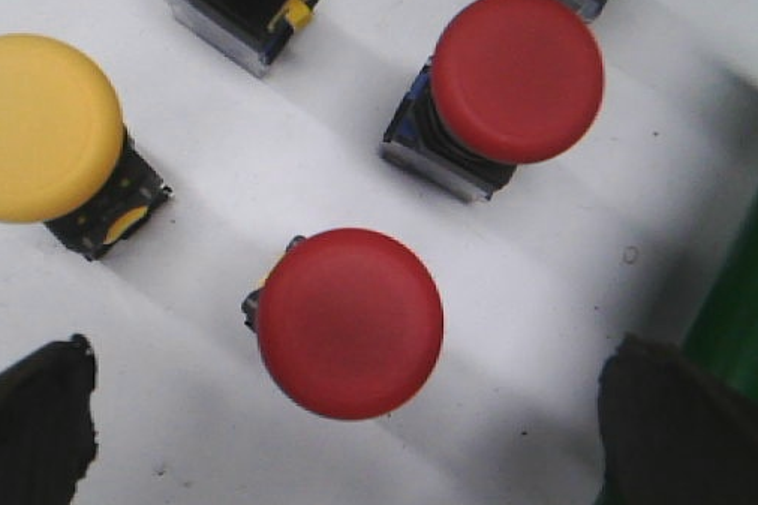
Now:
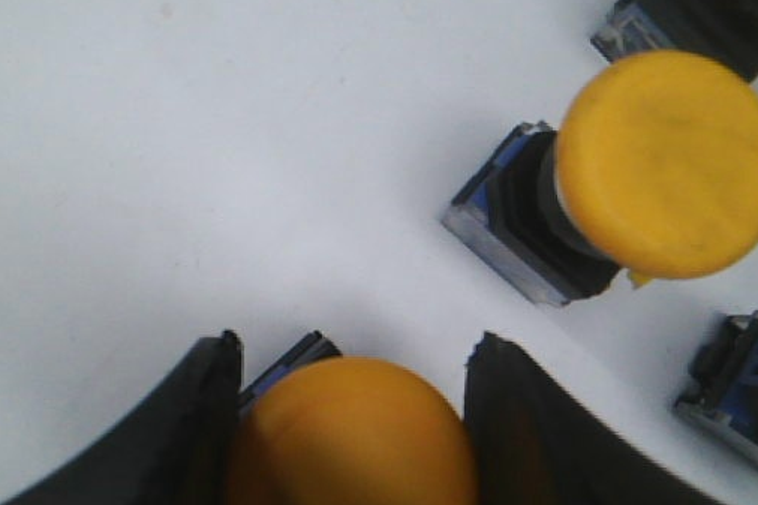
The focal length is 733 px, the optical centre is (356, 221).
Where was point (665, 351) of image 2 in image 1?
[373, 109]
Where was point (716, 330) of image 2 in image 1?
[416, 89]
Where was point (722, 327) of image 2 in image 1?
[421, 86]
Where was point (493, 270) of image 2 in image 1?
[223, 55]
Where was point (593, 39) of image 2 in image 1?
out of view
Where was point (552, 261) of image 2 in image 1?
[226, 13]
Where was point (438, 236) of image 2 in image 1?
[173, 30]
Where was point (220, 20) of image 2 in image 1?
out of view
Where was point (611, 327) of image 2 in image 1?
[327, 93]
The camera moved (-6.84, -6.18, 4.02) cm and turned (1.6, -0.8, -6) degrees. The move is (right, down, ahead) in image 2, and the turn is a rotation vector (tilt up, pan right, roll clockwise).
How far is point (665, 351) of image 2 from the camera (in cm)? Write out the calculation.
Match in image 1: (373, 109)
Lens distortion: small
With the camera's turn undone = (373, 109) rotated by (-1.6, 0.8, 6) degrees = (394, 133)
Parallax in x = 394 - 665 = -271 px
Pixels from centre = 394 - 356 = 38 px
Depth = (focal length * move right - pixels from centre * move ahead) / parallax = (733 * (-6.84) - 38 * 4.02) / (-271) = (-5013.72 - 152.76) / (-271) = -5166.48 / (-271) = 19.1 cm
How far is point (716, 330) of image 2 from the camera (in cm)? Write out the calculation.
Match in image 1: (416, 89)
Lens distortion: small
With the camera's turn undone = (416, 89) rotated by (-1.6, 0.8, 6) degrees = (438, 117)
Parallax in x = 438 - 716 = -278 px
Pixels from centre = 438 - 356 = 82 px
Depth = (focal length * move right - pixels from centre * move ahead) / parallax = (733 * (-6.84) - 82 * 4.02) / (-278) = (-5013.72 - 329.64) / (-278) = -5343.36 / (-278) = 19.2 cm
